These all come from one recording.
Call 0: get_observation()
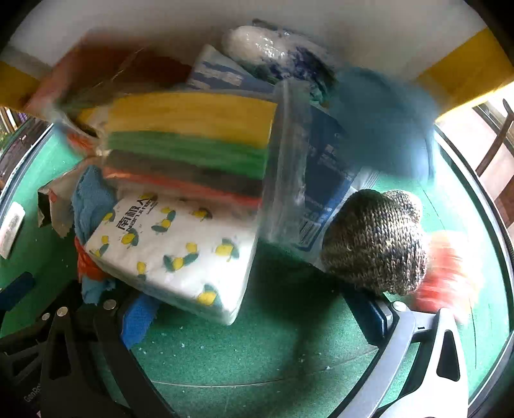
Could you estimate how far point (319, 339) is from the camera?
About 9.2 cm.
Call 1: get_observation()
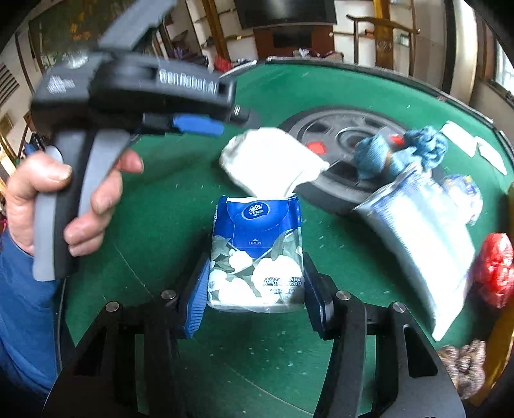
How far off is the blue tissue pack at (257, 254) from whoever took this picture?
About 10.3 cm.
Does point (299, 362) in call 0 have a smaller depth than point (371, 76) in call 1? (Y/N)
Y.
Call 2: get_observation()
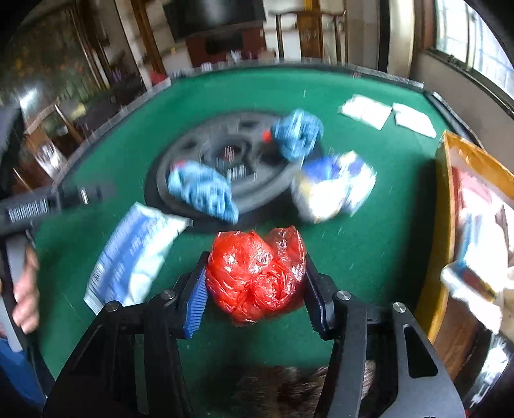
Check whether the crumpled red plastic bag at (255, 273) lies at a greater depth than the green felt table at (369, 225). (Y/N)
N.
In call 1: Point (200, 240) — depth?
About 16.0 cm.
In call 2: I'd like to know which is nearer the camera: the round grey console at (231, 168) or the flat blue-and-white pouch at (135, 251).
The flat blue-and-white pouch.
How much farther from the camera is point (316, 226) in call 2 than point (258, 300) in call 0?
5.0 cm.
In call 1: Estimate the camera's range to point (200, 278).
About 8.8 cm.
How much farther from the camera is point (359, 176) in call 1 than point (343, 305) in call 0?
6.5 cm.
